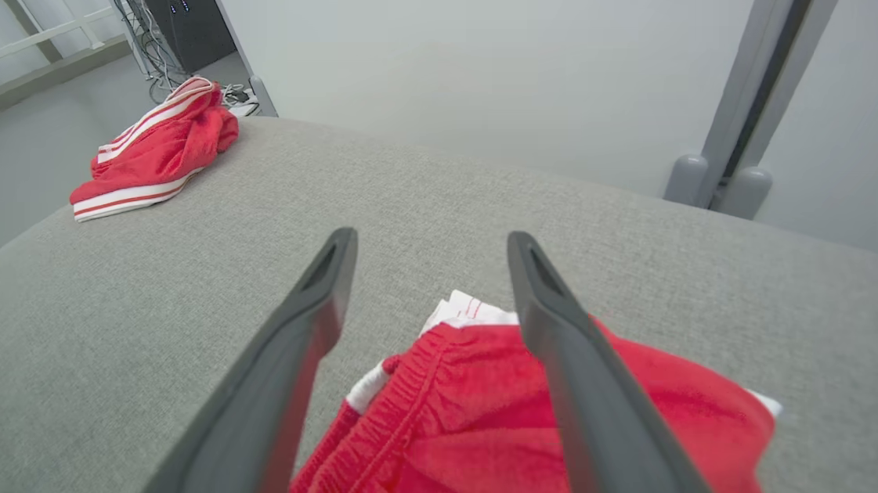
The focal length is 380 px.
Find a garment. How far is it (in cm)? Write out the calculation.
Position in the image: (143, 166)
Endpoints: (75, 218), (223, 106)
Apparent span = √((223 - 75)² + (218 - 106)²) = 186 px
Physical span ≈ 18.2 cm
Distance = focal length · physical span / apparent span = 380 · 18.2 / 186 = 37.2 cm
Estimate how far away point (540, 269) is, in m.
0.091
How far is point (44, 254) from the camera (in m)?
0.333
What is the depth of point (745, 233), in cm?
25.1
